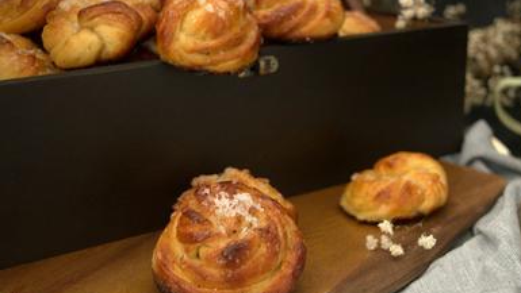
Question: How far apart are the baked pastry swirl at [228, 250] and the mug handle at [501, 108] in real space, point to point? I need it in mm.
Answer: 378 millimeters.

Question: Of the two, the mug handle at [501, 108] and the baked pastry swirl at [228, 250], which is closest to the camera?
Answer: The baked pastry swirl.

